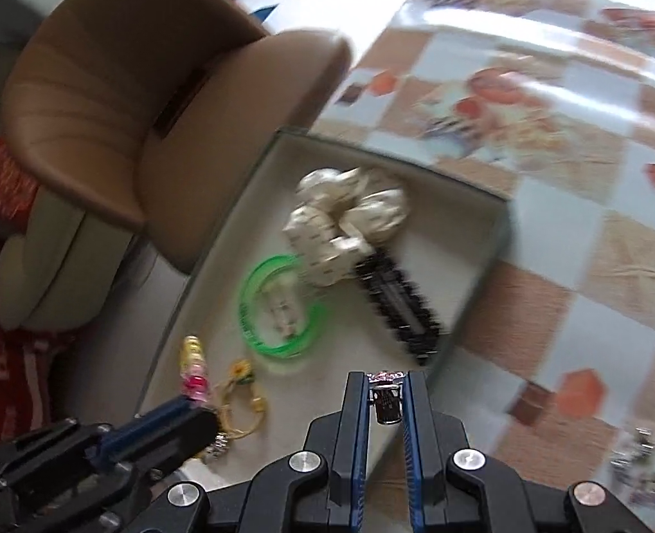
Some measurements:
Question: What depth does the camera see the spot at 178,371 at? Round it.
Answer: Looks like 34 cm.

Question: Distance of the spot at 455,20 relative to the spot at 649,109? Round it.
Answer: Around 20 cm.

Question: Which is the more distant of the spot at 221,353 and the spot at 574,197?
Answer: I'd go with the spot at 221,353.

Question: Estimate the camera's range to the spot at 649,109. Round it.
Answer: Approximately 21 cm.

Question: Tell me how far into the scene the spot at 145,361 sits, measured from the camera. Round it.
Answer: About 124 cm from the camera.

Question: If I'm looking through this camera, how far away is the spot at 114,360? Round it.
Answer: The depth is 133 cm.

